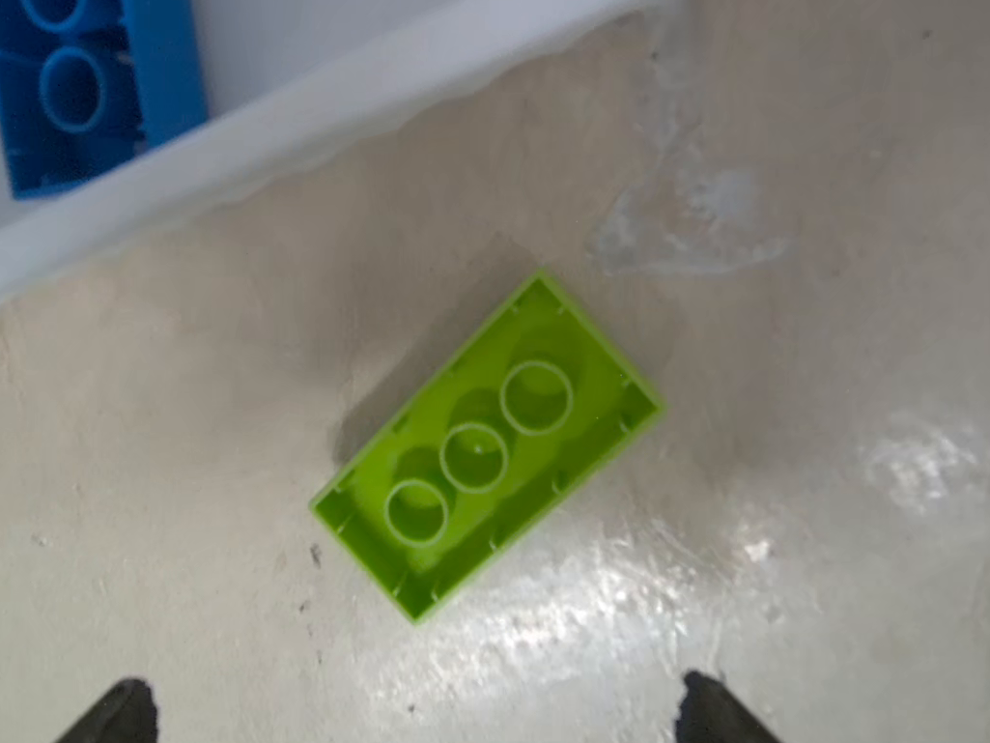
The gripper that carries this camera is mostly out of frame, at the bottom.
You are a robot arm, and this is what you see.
Input: Which way is the lime green lego located at 489,445 from the hand, and how far along each of the hand's axes? In cm, please.
Output: right 1.3 cm, up 1.7 cm, forward 4.4 cm
Input: Which way is the white container located at 205,183 from the hand, and how far along each of the hand's axes? In cm, please.
Output: left 2.3 cm, up 7.3 cm, forward 0.5 cm
